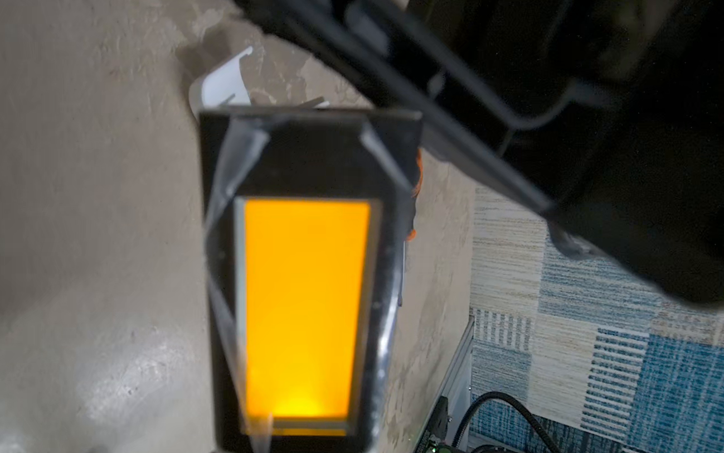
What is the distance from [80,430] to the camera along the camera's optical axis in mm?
108

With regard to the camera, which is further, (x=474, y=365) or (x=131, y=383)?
(x=474, y=365)

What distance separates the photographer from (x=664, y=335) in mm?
651

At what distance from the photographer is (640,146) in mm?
68

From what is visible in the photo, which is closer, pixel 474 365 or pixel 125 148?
pixel 125 148

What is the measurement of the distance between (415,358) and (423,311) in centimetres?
5.3

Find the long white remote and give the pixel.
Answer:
(306, 312)

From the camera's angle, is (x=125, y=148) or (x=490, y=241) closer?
(x=125, y=148)

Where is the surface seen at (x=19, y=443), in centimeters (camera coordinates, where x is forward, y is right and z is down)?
(9.2, -10.4, 6.2)

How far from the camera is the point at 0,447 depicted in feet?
0.29

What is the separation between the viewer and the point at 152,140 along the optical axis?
129mm

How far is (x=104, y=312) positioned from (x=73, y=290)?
0.043 ft

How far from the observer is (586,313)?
2.257ft

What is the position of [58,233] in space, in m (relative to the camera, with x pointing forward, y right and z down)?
(0.101, -0.094, 0.002)

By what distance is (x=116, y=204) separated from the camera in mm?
117

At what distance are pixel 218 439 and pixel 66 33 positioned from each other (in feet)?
0.39

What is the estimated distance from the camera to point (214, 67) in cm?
14.8

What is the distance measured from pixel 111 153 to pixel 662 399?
83.6cm
